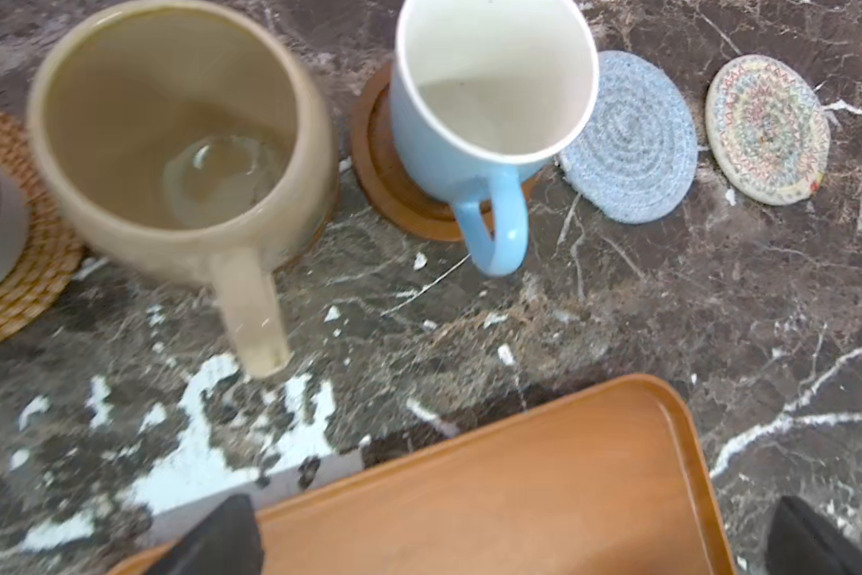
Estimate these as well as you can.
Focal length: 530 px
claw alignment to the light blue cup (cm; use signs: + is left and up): +0, +3
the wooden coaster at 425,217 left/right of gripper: left
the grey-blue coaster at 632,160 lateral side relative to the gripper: right
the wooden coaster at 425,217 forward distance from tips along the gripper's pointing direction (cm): 20
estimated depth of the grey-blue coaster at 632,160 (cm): 34
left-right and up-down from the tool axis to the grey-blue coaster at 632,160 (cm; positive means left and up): -8, -3
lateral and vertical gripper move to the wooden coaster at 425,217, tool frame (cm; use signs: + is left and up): +4, -4
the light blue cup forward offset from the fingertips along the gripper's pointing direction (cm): 21
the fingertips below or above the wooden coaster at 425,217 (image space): below
